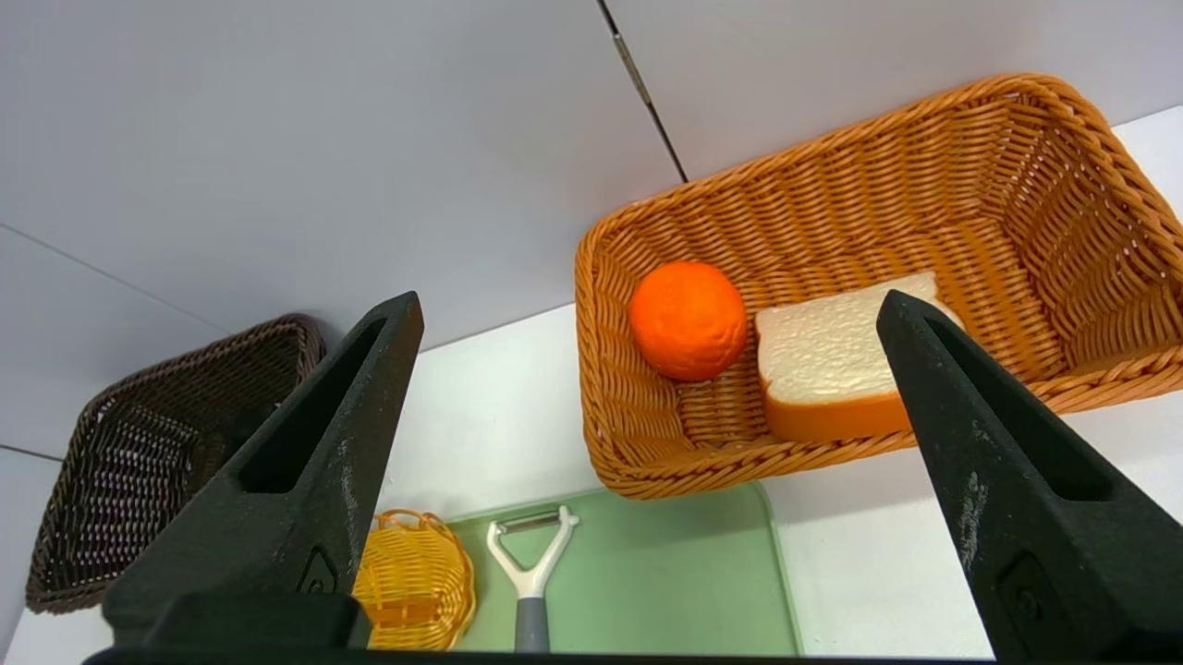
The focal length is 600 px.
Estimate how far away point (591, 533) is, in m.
0.416
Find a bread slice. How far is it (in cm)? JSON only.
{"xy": [832, 398], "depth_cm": 27.9}
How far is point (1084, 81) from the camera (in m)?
0.353
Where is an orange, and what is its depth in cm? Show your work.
Position in the image: (688, 317)
Opposite edges: (688, 261), (688, 380)
Apparent size = 380 − 261 = 119 px
True size ≈ 7.5 cm
Distance = focal length × true size / apparent size = 600 × 7.5 / 119 = 37.8 cm
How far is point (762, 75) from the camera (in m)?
0.330
